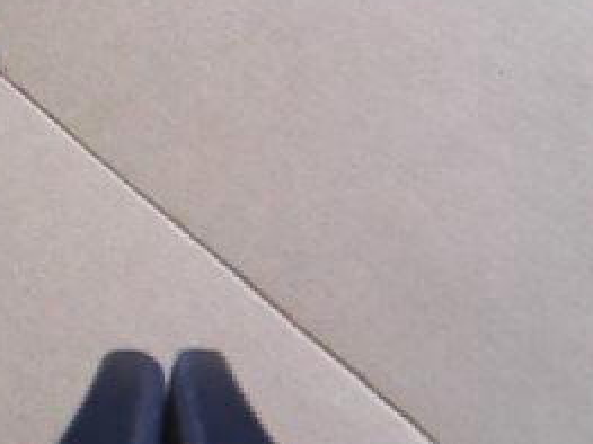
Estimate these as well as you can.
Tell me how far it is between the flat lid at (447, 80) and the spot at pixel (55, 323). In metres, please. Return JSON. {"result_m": 0.137}
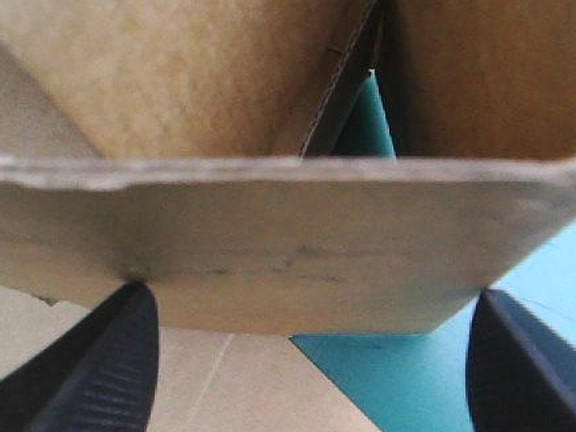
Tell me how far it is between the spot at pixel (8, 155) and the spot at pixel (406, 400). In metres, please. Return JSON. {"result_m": 0.176}
